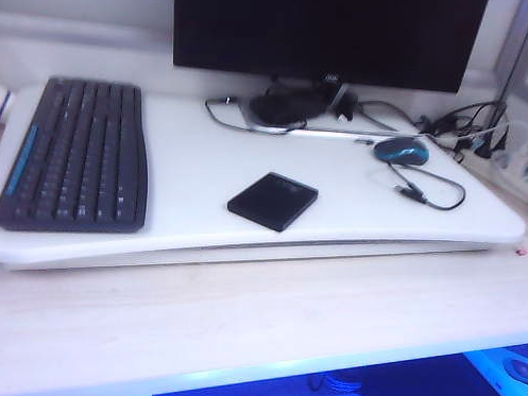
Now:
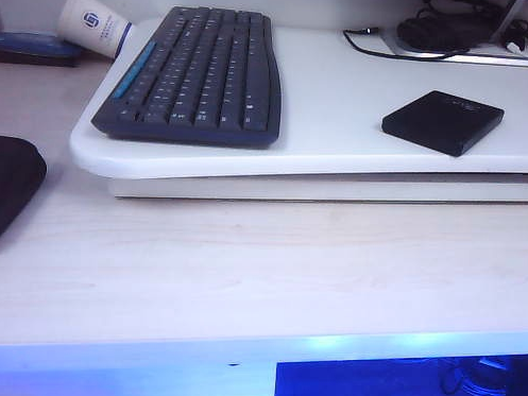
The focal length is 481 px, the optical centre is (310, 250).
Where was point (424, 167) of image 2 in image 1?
[256, 240]
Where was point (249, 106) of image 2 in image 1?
[120, 199]
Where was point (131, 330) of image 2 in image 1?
[33, 383]
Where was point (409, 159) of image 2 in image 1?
[245, 235]
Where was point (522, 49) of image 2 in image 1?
[349, 119]
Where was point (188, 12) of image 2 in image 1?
[65, 85]
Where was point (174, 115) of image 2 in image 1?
[59, 211]
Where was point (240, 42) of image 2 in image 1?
[113, 125]
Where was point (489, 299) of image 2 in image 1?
[296, 336]
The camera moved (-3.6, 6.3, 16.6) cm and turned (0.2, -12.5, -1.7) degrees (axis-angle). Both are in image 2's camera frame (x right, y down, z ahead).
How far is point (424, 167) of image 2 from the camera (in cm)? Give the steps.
Same point in image 1: (256, 240)
Lens distortion: small
Without the rotation = (256, 240) rotated by (-0.2, 12.5, 1.7) degrees = (362, 242)
Parallax in y = 242 − 167 = 75 px
Pixels from centre = 242 − 250 = -8 px
Depth = (focal length × move down − pixels from centre × move ahead) ÷ parallax = (481 × 6.3 − (-8) × 16.6) ÷ 75 = (3030.3 − (-132.8)) ÷ 75 = 3163.1 ÷ 75 = 42.2 cm
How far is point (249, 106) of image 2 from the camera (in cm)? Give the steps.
Same point in image 1: (120, 199)
Lens distortion: small
Without the rotation = (120, 199) rotated by (-0.2, 12.5, 1.7) degrees = (235, 200)
Parallax in y = 200 − 106 = 94 px
Pixels from centre = 200 − 250 = -50 px
Depth = (focal length × move down − pixels from centre × move ahead) ÷ parallax = (481 × 6.3 − (-50) × 16.6) ÷ 94 = (3030.3 − (-830)) ÷ 94 = 3860.3 ÷ 94 = 41.1 cm
